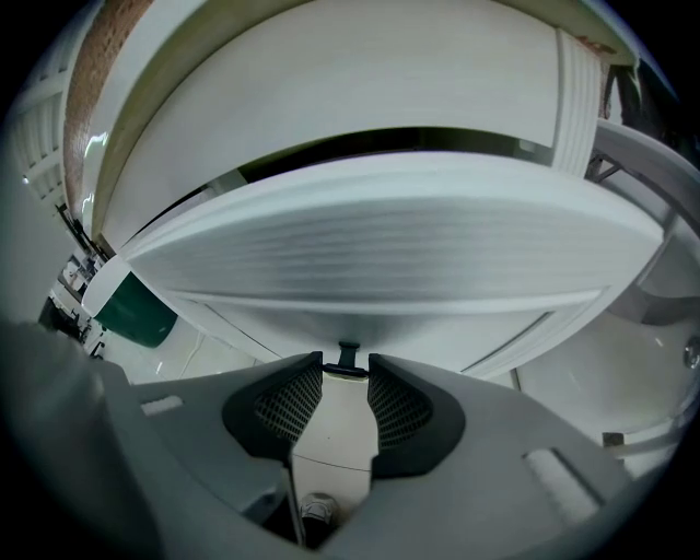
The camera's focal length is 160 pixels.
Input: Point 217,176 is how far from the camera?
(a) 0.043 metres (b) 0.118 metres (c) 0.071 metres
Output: b
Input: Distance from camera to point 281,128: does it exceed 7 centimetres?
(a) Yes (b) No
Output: a
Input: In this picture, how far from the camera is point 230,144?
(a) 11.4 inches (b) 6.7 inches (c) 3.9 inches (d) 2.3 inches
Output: c
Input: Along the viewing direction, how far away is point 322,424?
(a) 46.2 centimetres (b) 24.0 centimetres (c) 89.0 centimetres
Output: a
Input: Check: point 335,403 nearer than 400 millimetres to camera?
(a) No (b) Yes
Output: a
